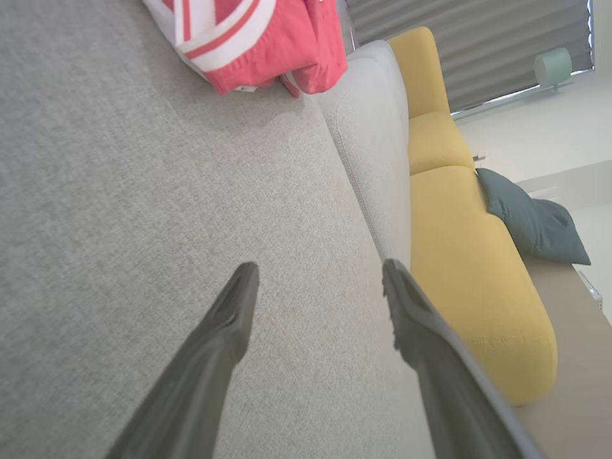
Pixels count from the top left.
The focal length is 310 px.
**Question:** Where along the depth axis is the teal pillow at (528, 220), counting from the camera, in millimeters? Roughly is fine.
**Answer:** 1160

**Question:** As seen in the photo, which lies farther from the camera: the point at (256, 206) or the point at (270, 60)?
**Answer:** point at (256, 206)

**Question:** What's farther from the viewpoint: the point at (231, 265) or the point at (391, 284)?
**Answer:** point at (231, 265)

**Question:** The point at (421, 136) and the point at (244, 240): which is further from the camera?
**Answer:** point at (421, 136)

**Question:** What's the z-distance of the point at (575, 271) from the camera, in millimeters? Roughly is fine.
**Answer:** 1100

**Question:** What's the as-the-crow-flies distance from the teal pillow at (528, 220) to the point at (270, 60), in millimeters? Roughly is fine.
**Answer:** 1321

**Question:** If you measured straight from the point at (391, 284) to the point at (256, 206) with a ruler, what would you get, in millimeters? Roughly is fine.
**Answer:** 131

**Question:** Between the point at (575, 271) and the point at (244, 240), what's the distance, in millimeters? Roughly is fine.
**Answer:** 1398

